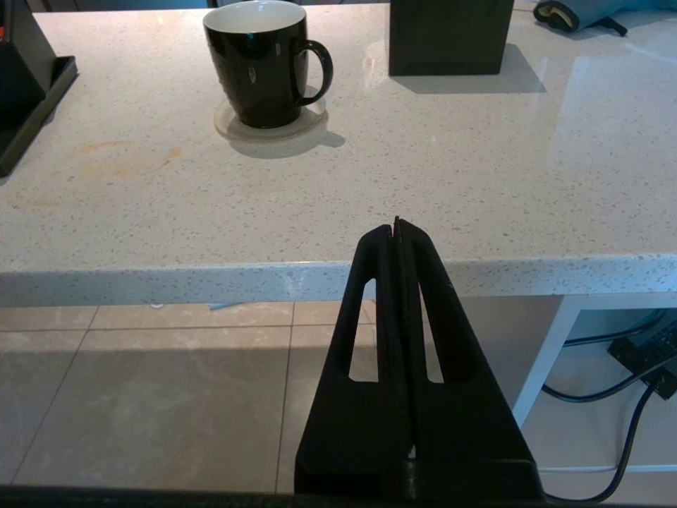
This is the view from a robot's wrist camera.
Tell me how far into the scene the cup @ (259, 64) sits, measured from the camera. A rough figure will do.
Maybe 15 inches.
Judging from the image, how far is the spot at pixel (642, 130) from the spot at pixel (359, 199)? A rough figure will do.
Estimated: 10 inches.
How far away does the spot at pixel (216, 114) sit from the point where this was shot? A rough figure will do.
About 17 inches.
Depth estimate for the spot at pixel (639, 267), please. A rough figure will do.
About 11 inches.
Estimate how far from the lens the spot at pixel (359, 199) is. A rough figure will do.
The spot at pixel (359, 199) sits about 13 inches away.
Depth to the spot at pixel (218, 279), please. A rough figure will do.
Maybe 12 inches.
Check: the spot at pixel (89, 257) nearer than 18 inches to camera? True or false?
true
